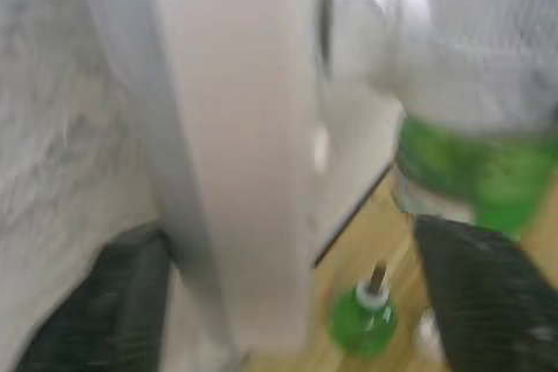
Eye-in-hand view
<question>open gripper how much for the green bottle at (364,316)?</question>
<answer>47 mm.</answer>
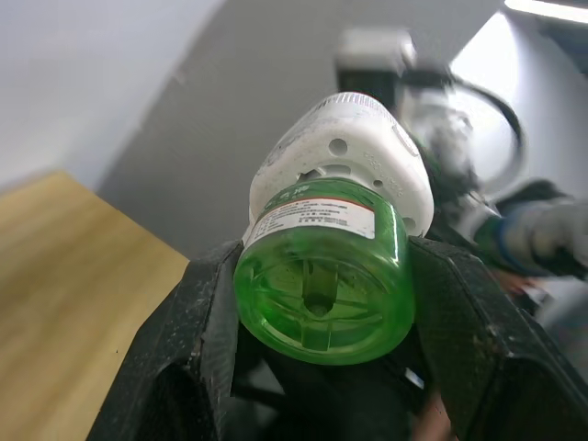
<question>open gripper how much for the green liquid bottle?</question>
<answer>42 mm.</answer>
